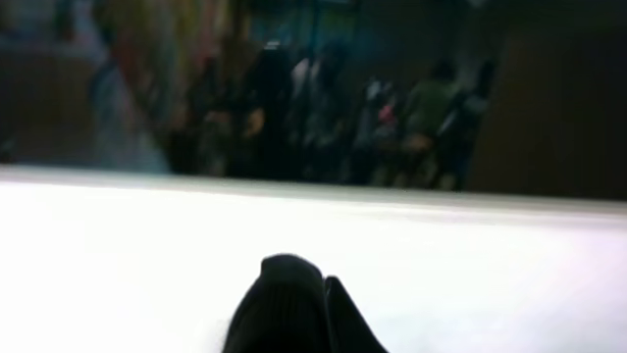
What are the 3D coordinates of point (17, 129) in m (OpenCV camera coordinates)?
(-0.385, -0.062, 0.429)

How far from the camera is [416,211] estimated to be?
1.743 feet

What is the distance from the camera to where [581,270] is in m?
0.620

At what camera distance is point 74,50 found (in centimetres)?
40.6

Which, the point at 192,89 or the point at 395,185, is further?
the point at 395,185

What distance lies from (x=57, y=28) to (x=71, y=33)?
0.015 m

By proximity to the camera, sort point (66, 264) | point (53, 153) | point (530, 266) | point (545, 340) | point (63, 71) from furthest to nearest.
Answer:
point (545, 340) → point (530, 266) → point (66, 264) → point (53, 153) → point (63, 71)

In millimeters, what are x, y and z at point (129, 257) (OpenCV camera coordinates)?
(-274, 121, 494)

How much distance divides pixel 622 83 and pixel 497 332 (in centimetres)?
49.8

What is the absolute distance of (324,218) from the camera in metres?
0.514

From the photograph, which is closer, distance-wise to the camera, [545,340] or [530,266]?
[530,266]

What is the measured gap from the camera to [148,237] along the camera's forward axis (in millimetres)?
487

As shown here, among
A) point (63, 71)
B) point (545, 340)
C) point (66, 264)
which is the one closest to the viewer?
point (63, 71)

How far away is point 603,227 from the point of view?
1.937 feet

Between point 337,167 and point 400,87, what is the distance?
15.1 cm

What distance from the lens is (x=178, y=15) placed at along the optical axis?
0.410 meters

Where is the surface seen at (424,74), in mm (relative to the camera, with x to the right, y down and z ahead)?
(165, -150, 488)

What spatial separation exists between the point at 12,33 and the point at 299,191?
1.328 ft

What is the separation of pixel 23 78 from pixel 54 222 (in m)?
0.195

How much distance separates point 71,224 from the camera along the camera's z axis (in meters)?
0.467

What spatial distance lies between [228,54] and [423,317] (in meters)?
0.553

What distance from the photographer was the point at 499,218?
0.556 metres

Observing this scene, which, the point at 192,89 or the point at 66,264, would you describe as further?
the point at 66,264
